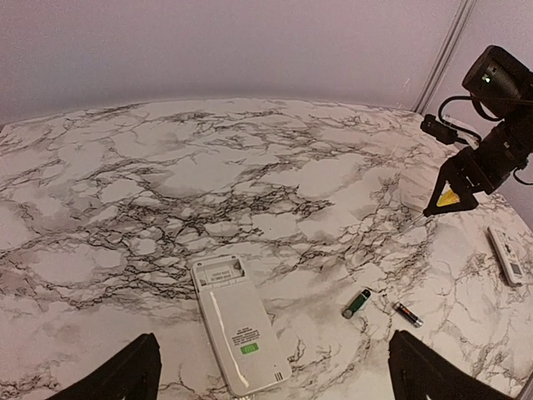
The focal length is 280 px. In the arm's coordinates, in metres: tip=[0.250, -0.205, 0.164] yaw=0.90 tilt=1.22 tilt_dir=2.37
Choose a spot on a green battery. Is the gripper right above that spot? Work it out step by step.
Green battery: at (363, 296)
Going straight down, the gripper lands at: (233, 394)
Error right in the picture ≈ 0.136 m
Error up in the picture ≈ 0.105 m
Picture right, in the arm's axes = (cos(yaw), sin(yaw)) = (cos(0.90), sin(0.90)) = (0.622, 0.783)
Picture up, in the arm's axes = (-sin(yaw), cos(yaw)) = (-0.783, 0.622)
Move = error right × picture right + error up × picture up = 0.136 × (0.622, 0.783) + 0.105 × (-0.783, 0.622) = (0.002, 0.172) m
Goal = tip + move = (0.250, -0.205) + (0.002, 0.172) = (0.252, -0.033) m
Length of the move = √(0.002² + 0.172²) = 0.172 m
Lined up (within 0.02 m)? 0.172 ≥ 0.02, so no
